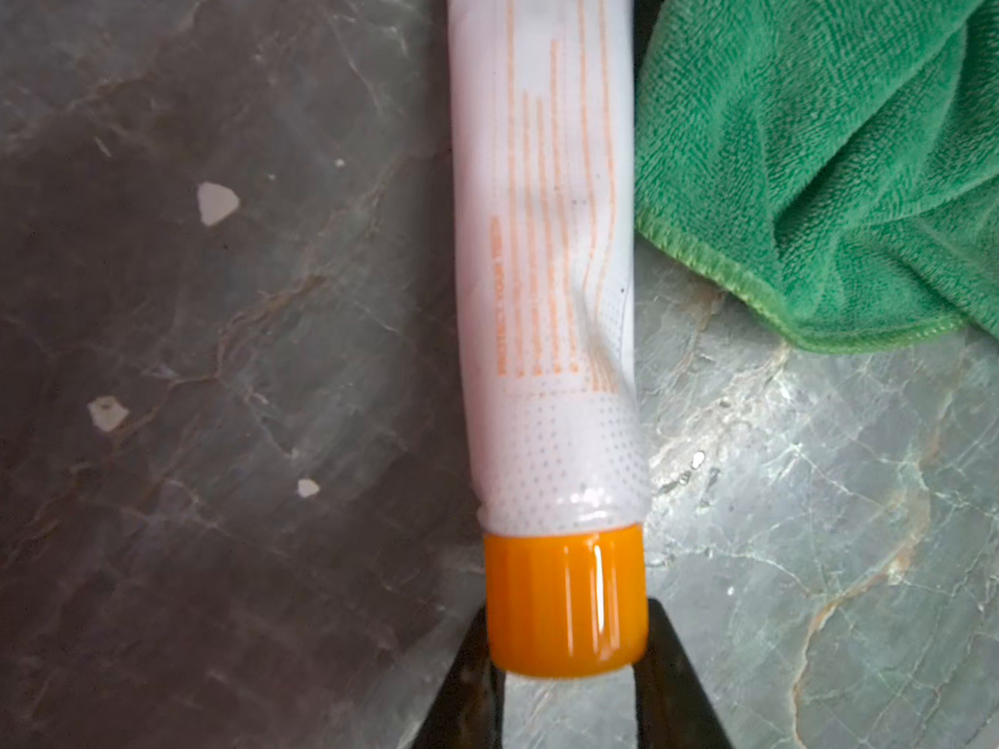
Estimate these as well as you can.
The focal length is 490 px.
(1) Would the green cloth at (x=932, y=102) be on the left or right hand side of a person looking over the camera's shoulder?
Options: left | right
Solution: right
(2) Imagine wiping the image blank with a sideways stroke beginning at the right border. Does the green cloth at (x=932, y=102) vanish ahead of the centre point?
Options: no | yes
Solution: yes
